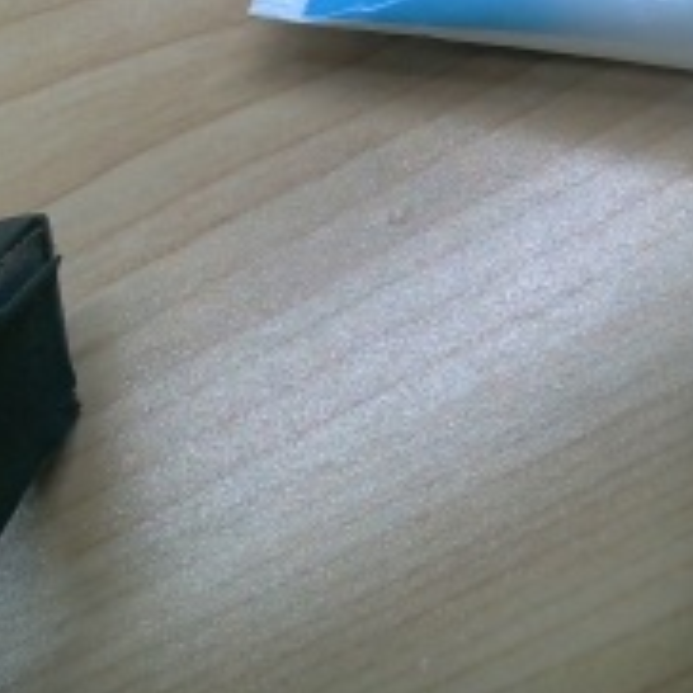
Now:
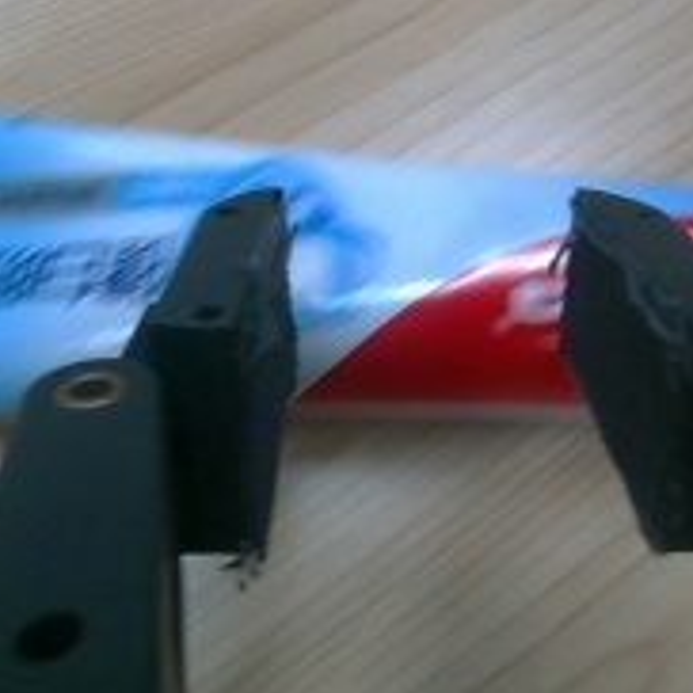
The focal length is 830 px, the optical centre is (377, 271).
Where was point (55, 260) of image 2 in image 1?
out of view
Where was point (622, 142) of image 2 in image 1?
out of view
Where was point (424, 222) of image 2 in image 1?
out of view
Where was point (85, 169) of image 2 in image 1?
out of view
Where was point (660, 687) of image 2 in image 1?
out of view
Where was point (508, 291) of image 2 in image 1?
out of view
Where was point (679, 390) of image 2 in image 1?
on the gripper
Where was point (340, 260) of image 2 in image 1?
out of view
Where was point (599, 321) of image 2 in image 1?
on the gripper
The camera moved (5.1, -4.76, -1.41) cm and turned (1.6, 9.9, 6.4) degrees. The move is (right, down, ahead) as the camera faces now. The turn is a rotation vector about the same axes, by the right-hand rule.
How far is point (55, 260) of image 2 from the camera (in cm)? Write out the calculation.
Same point in image 1: out of view, so can't triangulate
Depth ≈ 12.6 cm
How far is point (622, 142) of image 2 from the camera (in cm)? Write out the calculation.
Same point in image 1: out of view, so can't triangulate
Depth ≈ 17.2 cm
